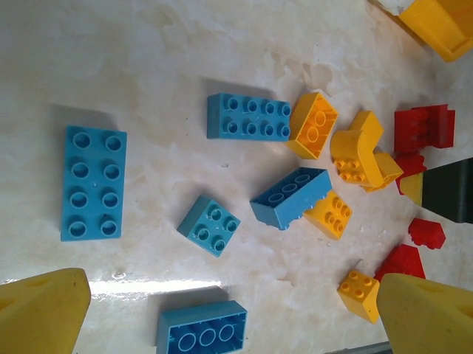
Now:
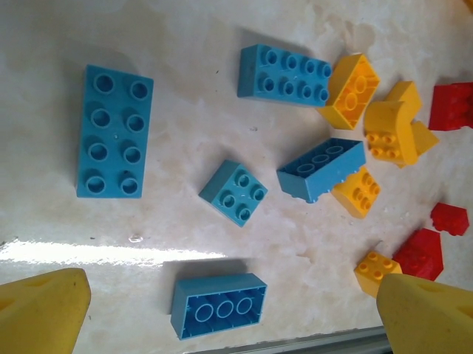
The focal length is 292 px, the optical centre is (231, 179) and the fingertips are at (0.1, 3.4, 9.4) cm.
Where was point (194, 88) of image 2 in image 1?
[165, 134]
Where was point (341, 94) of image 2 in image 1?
[302, 128]
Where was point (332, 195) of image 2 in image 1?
[306, 219]
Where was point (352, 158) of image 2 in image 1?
[318, 186]
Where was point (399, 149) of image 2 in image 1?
[364, 173]
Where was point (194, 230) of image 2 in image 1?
[175, 263]
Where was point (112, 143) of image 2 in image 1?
[91, 191]
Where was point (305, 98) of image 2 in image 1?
[268, 136]
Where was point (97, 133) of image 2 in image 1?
[77, 184]
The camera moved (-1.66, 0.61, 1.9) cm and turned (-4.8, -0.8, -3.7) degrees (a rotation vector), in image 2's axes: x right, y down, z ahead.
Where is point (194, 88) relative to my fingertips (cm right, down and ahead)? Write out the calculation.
Same point in image 1: (165, 134)
Lens distortion: small
Corrected for the turn = (165, 134) rotated by (4.8, 0.8, 3.7) degrees = (172, 105)
Parallax in x = 172 − 194 = -22 px
Pixels from centre = 172 − 231 = -59 px
Depth = (focal length × move right − pixels from centre × move ahead) / parallax = (292 × (-1.66) − (-59) × 1.9) / (-22) = (-484.72 − (-112.1)) / (-22) = -372.62 / (-22) = 16.9 cm
Right of the camera = (x − centre x) × depth / focal length = (194 − 231) × 16.9 / 292 = -2.1 cm
Down from the camera = (y − centre y) × depth / focal length = (88 − 179) × 16.9 / 292 = -5.3 cm
Offset = (right, down, depth) − fingertips = (-2.1, -5.3, 16.9) − (0.1, 3.4, 9.4) = (-2.2, -8.7, 7.5) cm
Between the fingers? no
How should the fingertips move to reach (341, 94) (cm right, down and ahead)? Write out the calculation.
Same point in image 1: (302, 128)
Lens distortion: small
Corrected for the turn = (302, 128) rotated by (4.8, 0.8, 3.7) degrees = (312, 107)
Parallax in x = 312 − 341 = -29 px
Pixels from centre = 312 − 231 = 81 px
Depth = (focal length × move right − pixels from centre × move ahead) / parallax = (292 × (-1.66) − 81 × 1.9) / (-29) = (-484.72 − 153.9) / (-29) = -638.62 / (-29) = 22.0 cm
Right of the camera = (x − centre x) × depth / focal length = (341 − 231) × 22.0 / 292 = 8.3 cm
Down from the camera = (y − centre y) × depth / focal length = (94 − 179) × 22.0 / 292 = -6.4 cm
Offset = (right, down, depth) − fingertips = (8.3, -6.4, 22.0) − (0.1, 3.4, 9.4) = (8.2, -9.8, 12.6) cm
Between the fingers? no
